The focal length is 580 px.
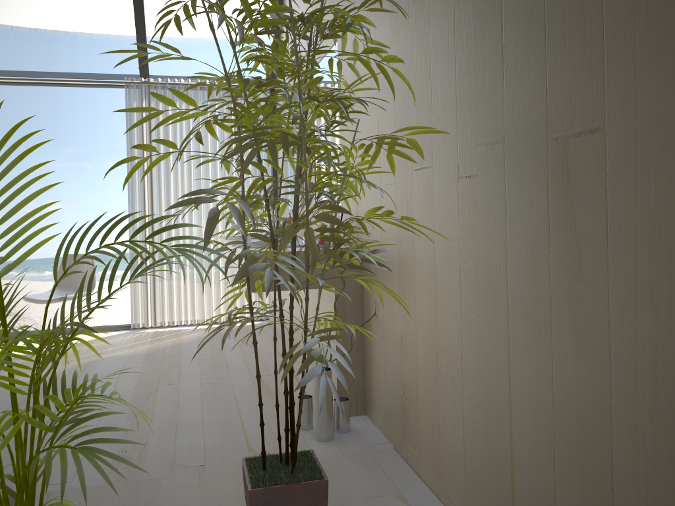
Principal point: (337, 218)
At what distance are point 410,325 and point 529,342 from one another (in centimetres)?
77

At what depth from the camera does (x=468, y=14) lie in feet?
5.34

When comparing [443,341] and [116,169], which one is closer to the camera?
[443,341]

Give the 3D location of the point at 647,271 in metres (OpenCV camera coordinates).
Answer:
(0.54, 0.09, 1.01)

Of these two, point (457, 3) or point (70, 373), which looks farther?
point (70, 373)

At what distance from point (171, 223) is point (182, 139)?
71 cm

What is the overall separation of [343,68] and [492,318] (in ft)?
5.80

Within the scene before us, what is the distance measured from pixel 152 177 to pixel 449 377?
3667 millimetres

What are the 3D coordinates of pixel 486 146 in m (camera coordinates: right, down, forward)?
(0.40, -0.19, 1.54)

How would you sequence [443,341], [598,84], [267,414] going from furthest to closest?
[267,414] > [443,341] > [598,84]

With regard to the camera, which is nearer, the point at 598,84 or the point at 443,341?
the point at 598,84

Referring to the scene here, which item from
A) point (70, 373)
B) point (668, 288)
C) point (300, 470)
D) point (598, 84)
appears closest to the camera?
point (668, 288)

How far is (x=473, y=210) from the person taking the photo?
1.63 metres

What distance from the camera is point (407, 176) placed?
83.3 inches

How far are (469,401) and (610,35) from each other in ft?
3.49

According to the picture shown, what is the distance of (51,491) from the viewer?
6.64 feet

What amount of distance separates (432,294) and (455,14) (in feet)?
2.87

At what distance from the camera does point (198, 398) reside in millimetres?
3010

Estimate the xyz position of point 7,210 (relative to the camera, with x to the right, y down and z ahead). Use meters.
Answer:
(-7.70, -0.18, 13.62)

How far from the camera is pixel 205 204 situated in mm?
4964

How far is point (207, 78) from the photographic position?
5.36 feet

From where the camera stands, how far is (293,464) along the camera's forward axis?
1504 mm

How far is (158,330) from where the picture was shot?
487 cm
